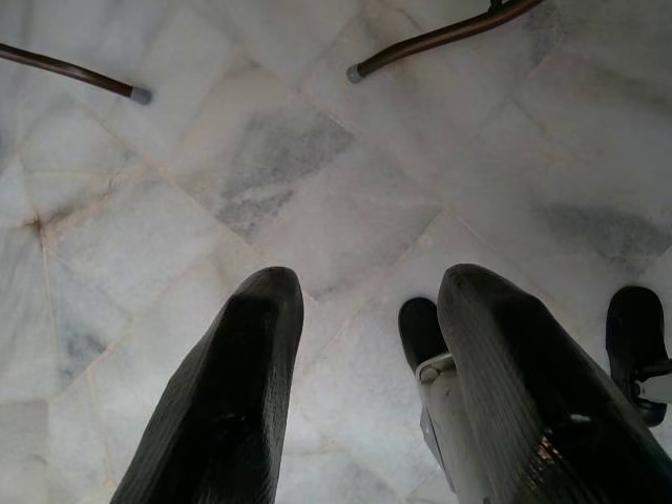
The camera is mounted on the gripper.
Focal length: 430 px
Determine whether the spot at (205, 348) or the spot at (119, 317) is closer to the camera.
the spot at (205, 348)

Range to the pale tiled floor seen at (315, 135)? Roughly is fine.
724 mm

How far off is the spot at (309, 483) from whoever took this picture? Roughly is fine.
691 mm

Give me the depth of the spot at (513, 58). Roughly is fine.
687 mm

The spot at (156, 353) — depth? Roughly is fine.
747 mm

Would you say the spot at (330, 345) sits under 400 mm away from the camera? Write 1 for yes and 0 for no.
0

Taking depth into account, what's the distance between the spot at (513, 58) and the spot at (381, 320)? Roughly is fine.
475 mm

